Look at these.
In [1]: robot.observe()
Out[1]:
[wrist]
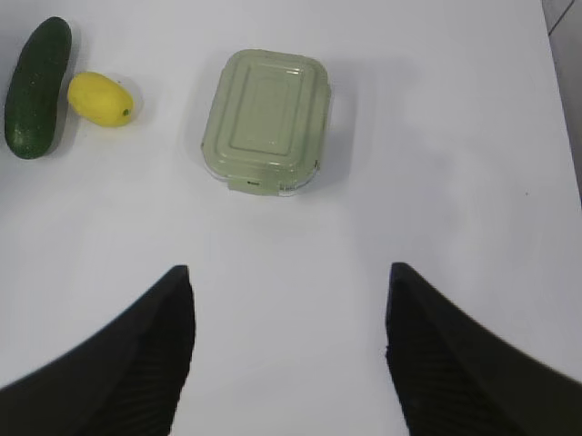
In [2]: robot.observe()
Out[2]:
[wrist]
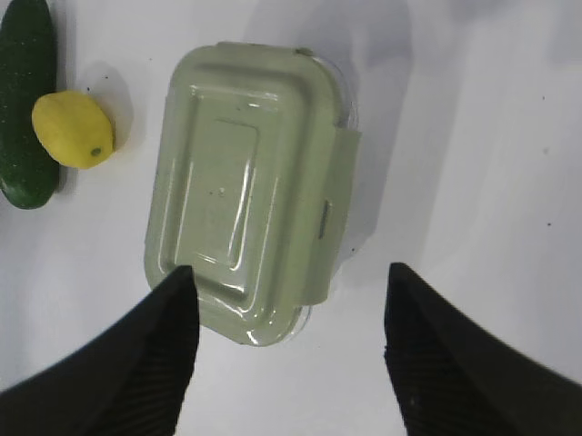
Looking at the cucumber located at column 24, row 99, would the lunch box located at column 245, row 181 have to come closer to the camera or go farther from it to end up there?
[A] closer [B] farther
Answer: [B]
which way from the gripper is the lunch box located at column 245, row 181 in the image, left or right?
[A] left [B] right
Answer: [A]
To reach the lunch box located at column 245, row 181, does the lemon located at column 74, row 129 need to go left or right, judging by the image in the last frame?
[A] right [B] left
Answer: [A]
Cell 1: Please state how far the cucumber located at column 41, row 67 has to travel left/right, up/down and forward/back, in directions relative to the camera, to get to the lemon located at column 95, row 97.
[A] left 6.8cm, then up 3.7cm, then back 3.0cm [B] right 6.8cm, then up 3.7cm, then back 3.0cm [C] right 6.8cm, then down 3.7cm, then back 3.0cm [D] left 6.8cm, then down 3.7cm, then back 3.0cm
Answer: [C]
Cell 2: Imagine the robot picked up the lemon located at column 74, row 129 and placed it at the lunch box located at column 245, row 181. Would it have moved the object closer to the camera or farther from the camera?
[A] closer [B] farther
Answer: [A]
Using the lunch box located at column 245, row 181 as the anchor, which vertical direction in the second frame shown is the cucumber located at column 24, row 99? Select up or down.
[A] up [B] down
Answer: [A]
